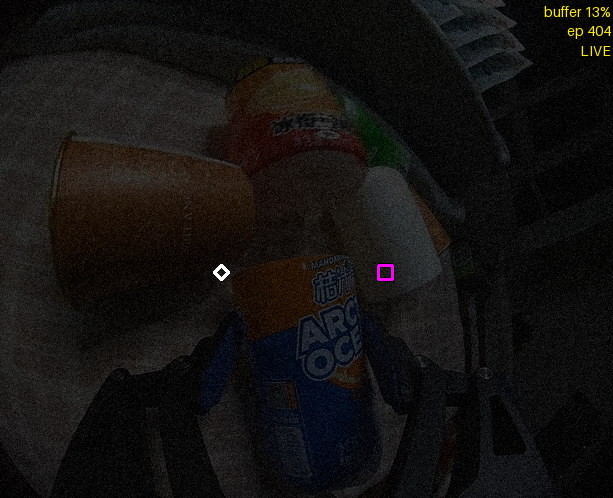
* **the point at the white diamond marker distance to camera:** 13 cm
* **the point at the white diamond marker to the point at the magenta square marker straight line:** 11 cm
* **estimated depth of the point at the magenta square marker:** 16 cm
